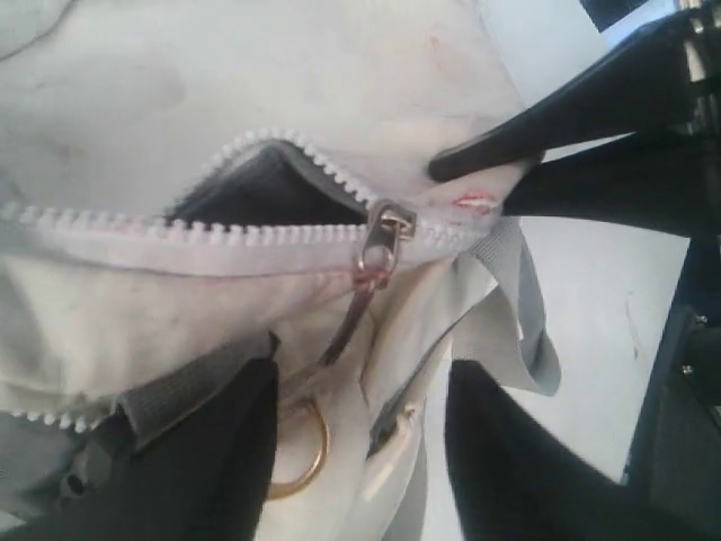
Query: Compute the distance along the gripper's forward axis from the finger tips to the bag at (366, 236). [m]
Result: 0.018 m.
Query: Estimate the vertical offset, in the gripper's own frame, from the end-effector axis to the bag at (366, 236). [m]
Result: 0.030 m up.
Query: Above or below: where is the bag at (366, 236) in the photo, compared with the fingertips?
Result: Above.
